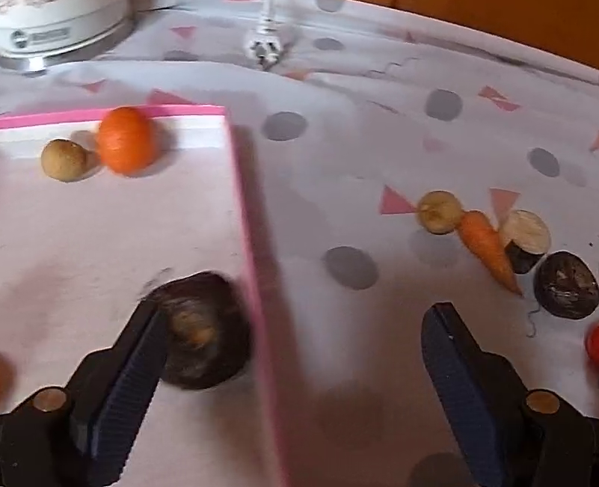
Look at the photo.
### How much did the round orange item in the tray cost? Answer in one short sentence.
I can't tell its price from the photo.

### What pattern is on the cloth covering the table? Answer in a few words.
Grey dots and pink triangles

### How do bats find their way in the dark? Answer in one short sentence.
Many bats make high-pitched calls and listen for the echoes.

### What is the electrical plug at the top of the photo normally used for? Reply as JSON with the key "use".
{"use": "connecting an appliance to a power outlet"}

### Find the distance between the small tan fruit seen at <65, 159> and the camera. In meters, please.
Approx. 0.237 m

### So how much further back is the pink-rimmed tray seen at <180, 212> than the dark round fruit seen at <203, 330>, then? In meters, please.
Approx. 0.070 m

